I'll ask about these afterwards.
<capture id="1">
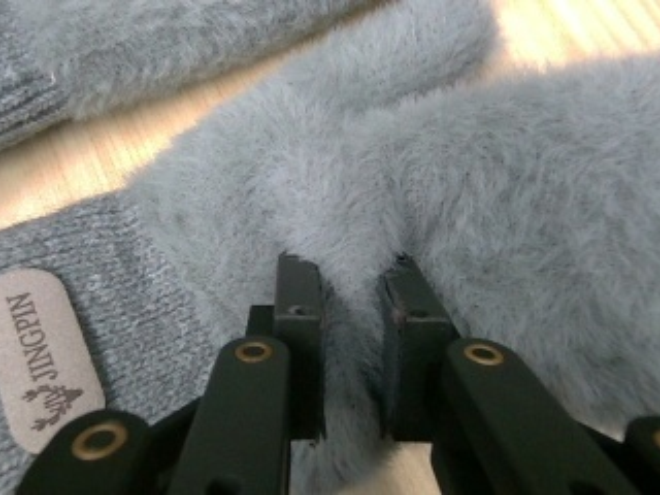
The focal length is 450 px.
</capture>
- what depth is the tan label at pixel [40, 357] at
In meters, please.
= 0.108
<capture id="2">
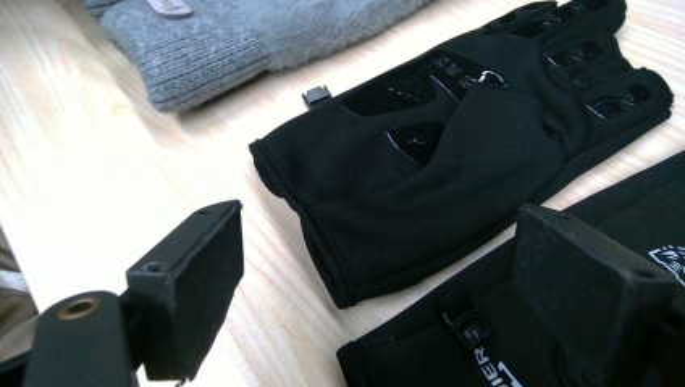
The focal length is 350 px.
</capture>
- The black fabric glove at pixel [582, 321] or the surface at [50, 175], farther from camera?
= surface at [50, 175]
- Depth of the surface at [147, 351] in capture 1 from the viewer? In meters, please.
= 0.094
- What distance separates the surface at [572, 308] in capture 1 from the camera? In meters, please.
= 0.097
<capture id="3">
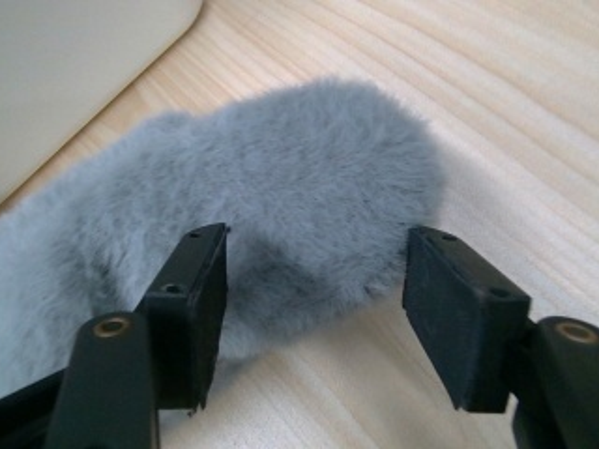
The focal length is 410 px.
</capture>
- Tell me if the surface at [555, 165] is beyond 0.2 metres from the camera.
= no
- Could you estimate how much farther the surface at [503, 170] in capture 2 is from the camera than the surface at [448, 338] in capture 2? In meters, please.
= 0.026
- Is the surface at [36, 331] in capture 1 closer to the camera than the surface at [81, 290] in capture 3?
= yes
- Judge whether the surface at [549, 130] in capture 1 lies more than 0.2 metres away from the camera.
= no
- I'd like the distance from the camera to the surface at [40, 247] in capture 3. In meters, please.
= 0.148
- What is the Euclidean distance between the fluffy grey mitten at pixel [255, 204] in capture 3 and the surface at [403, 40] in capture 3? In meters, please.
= 0.116
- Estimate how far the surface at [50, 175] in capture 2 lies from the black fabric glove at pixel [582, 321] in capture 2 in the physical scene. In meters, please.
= 0.217
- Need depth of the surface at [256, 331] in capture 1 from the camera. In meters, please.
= 0.081
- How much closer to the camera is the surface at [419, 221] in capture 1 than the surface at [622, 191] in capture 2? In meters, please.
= 0.039
